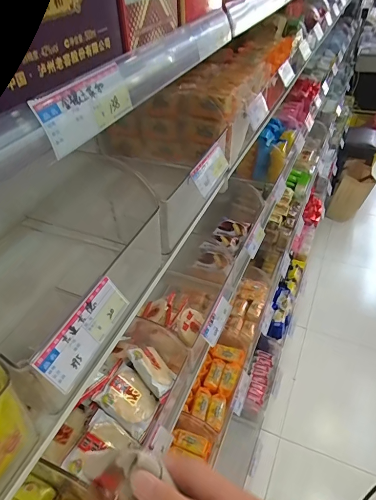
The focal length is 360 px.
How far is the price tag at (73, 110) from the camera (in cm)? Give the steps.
Endpoints: (44, 130), (127, 88)
Real span ≈ 7.4 cm
Span in the image = √((127 − 44)² + (130 − 88)²) = 93 px
Distance from the camera = focal length × real span ÷ span in the image = 360 × 7.4 ÷ 93 = 28.6 cm
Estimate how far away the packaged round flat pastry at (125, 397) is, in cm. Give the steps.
Endpoints: (109, 381), (152, 420)
Real span ≈ 9.0 cm
Span in the image = √((152 − 109)² + (420 − 381)²) = 58 px
Distance from the camera = focal length × real span ÷ span in the image = 360 × 9.0 ÷ 58 = 55.9 cm
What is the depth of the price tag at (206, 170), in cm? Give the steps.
Endpoints: (224, 154), (196, 187)
Real span ≈ 6.4 cm
Span in the image = √((224 − 196)² + (187 − 154)²) = 43 px
Distance from the camera = focal length × real span ÷ span in the image = 360 × 6.4 ÷ 43 = 53.6 cm
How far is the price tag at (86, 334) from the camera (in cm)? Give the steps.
Endpoints: (121, 292), (47, 380)
Real span ≈ 10.3 cm
Span in the image = √((121 − 47)² + (380 − 292)²) = 115 px
Distance from the camera = focal length × real span ÷ span in the image = 360 × 10.3 ÷ 115 = 32.2 cm
